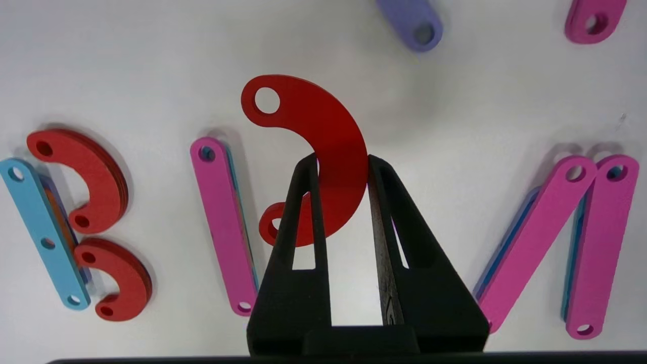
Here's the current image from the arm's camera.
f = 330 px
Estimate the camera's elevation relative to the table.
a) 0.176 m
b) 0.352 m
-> a)
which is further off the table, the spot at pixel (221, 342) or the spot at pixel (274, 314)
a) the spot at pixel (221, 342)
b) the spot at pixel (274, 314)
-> b)
